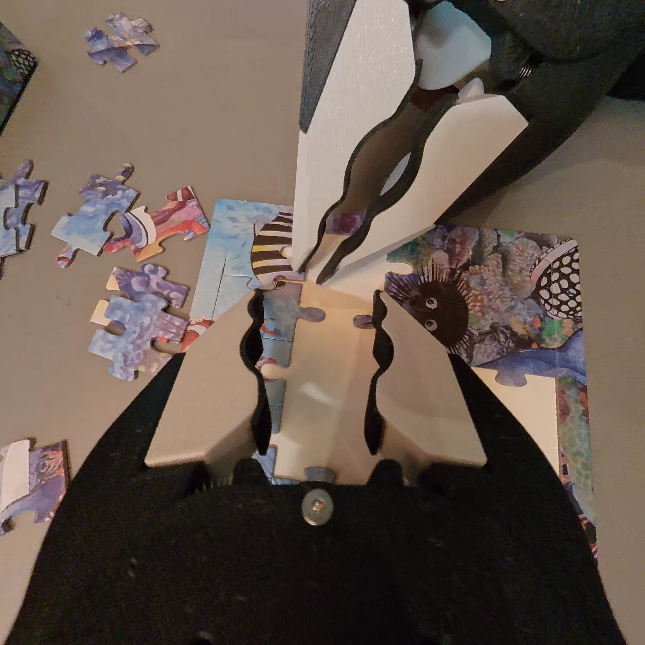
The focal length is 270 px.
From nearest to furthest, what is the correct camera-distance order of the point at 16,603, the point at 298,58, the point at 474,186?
1. the point at 474,186
2. the point at 16,603
3. the point at 298,58

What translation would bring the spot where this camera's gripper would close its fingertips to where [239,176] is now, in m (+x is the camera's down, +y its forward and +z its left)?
(-0.078, 0.019, 0.053)

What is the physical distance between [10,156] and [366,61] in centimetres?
23.8

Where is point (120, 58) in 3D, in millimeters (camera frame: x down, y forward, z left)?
(-186, 191, 143)

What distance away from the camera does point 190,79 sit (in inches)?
7.37

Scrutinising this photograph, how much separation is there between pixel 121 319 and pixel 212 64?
186mm

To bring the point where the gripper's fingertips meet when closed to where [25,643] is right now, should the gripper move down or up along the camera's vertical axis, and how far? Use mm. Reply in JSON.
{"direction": "down", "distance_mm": 60}

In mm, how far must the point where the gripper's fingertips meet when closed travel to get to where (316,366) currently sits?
39

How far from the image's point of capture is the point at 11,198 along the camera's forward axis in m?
0.166

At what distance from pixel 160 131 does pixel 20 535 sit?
23.8 centimetres

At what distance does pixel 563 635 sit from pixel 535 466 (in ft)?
0.098

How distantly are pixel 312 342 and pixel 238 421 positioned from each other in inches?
3.26

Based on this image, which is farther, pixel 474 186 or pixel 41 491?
pixel 41 491

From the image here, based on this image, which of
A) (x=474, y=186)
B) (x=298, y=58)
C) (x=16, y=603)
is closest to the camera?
(x=474, y=186)

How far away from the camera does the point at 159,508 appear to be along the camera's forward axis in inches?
2.10

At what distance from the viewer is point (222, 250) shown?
161mm

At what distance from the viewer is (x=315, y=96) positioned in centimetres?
9.0

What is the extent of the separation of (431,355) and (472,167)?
0.070m

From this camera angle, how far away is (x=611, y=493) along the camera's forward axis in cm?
13.2

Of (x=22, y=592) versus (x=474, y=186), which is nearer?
(x=474, y=186)

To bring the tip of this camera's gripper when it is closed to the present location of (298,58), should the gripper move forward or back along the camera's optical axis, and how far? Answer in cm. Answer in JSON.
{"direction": "forward", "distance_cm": 3.7}

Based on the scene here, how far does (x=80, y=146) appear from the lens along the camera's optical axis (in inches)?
6.98

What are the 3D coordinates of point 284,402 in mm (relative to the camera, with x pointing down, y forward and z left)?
(42, 143, 20)

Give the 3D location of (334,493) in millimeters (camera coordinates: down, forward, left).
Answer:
(33, 52, -2)

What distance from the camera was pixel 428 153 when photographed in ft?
0.317

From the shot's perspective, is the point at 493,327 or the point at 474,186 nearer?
the point at 474,186

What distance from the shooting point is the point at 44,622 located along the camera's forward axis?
0.041 m
